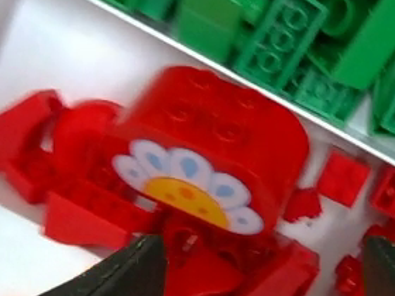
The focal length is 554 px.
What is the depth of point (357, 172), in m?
0.19
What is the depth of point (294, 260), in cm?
18.3
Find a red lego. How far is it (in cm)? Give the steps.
Position in the image: (199, 143)
Edges: (132, 109), (289, 194)
Apparent size = √((289 − 132)² + (194 − 109)²) = 179 px
Physical size ≈ 5.6 cm
Depth = focal length × physical size / apparent size = 554 × 5.6 / 179 = 17.3 cm
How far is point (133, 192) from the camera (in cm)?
20.4
